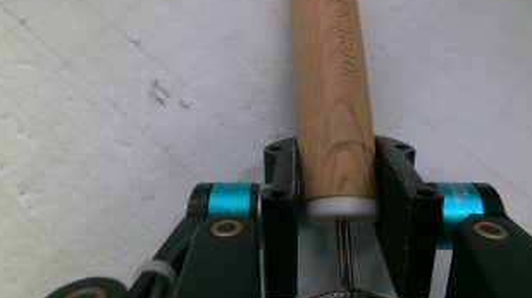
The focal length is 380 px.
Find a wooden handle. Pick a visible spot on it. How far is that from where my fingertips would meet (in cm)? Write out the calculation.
Where the fingertips would meet: at (331, 178), depth ≈ 11.4 cm
Wooden handle: at (336, 142), depth ≈ 8.7 cm
Ahead = object depth − fingertip depth = 8.7 − 11.4 = -2.7 cm
Right of the fingertips ≈ -0.1 cm
Down from the fingertips ≈ -1.0 cm
Distance = √(ahead² + right² + down²) = √((-2.7)² + (-0.1)² + (-1.0)²) = 2.9 cm
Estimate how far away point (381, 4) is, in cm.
13.4
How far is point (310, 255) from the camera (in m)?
0.094
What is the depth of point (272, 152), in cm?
9.0
